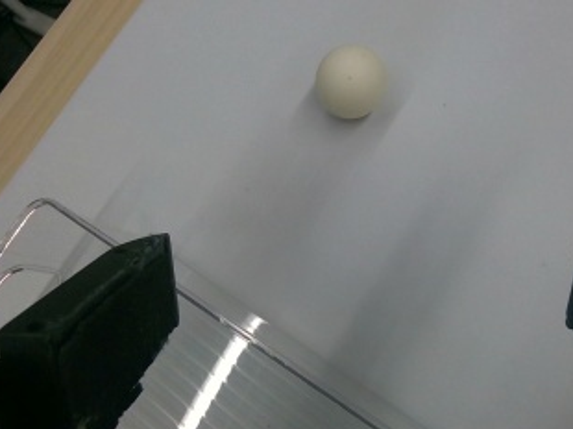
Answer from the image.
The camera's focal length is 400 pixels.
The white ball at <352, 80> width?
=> About 3.8 centimeters across.
